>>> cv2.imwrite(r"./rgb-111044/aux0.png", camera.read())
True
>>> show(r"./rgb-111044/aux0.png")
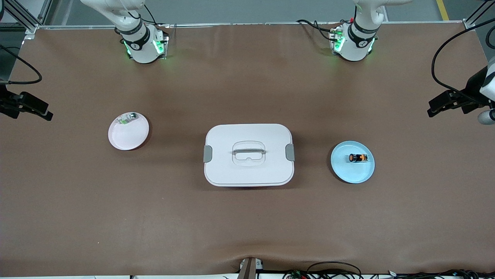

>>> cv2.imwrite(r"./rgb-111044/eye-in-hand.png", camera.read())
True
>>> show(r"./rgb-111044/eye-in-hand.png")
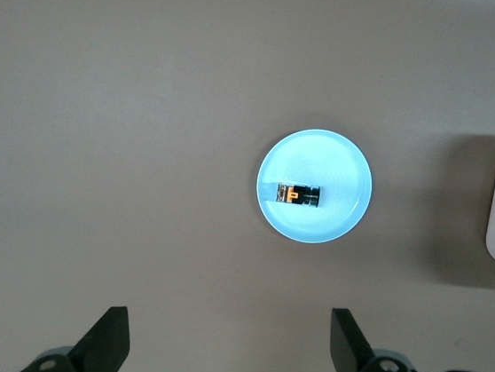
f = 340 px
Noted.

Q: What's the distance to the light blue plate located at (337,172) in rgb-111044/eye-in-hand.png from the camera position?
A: 22.4 inches.
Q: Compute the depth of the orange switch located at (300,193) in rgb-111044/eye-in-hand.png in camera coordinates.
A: 21.3 inches.
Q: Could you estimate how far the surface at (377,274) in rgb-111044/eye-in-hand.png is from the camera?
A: 23.2 inches.
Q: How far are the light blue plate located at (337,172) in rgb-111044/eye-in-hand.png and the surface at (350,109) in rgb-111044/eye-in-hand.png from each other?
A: 4.1 inches.
